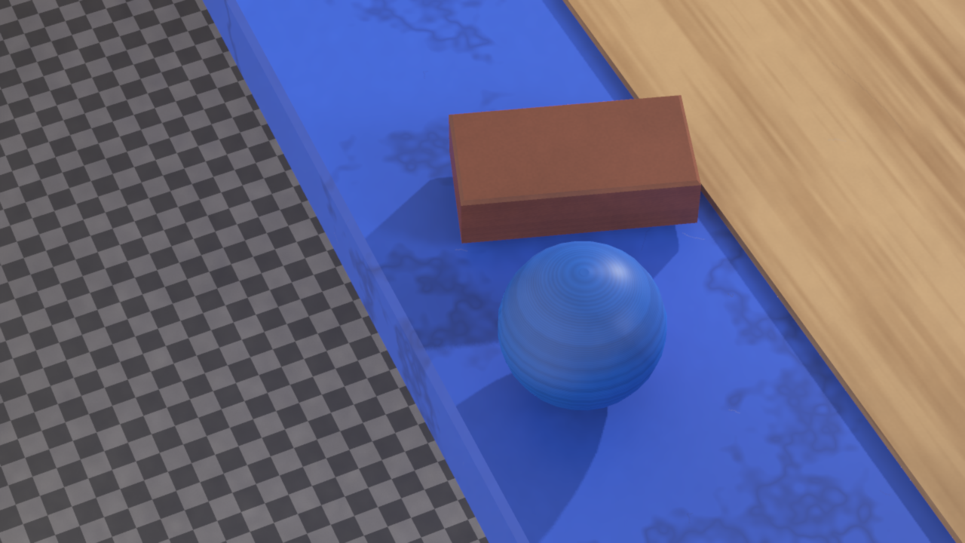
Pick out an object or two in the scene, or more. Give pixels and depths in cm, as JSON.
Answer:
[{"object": "block", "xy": [573, 169], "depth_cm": 57.8}]

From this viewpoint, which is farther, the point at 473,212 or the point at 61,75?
the point at 61,75

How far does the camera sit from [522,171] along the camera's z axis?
0.578m

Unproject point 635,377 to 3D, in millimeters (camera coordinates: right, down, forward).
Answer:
(35, 24, 536)

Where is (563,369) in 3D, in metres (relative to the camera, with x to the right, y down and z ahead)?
(0.018, 0.022, 0.530)

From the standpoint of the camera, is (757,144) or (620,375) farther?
(757,144)

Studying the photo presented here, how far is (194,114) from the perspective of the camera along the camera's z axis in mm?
1620

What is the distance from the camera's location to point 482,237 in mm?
583

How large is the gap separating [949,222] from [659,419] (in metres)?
0.096

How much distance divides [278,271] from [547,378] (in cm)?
101.0

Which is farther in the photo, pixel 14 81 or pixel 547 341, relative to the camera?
pixel 14 81

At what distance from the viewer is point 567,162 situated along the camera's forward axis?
580 mm

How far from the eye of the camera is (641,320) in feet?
1.744

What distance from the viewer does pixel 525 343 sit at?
53.3 centimetres

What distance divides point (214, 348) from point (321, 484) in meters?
0.128

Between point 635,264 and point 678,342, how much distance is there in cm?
3.7

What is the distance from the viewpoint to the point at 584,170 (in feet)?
1.897

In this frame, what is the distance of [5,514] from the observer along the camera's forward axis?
1.413 metres
